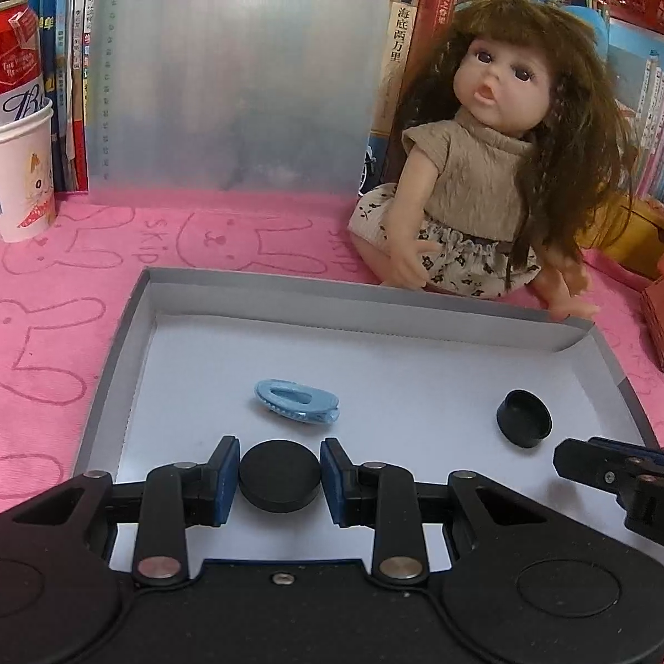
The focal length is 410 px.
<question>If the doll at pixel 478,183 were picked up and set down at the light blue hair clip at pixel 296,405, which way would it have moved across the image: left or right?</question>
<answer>left</answer>
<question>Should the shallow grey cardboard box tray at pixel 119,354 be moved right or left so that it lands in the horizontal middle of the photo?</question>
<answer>right</answer>
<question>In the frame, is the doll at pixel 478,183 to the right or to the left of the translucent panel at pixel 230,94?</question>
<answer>right</answer>
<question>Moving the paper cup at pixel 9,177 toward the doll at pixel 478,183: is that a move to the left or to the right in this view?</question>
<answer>right</answer>
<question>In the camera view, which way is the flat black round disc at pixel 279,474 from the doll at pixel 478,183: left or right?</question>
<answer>left</answer>
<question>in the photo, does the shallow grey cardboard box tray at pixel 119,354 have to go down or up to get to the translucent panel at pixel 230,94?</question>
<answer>up</answer>
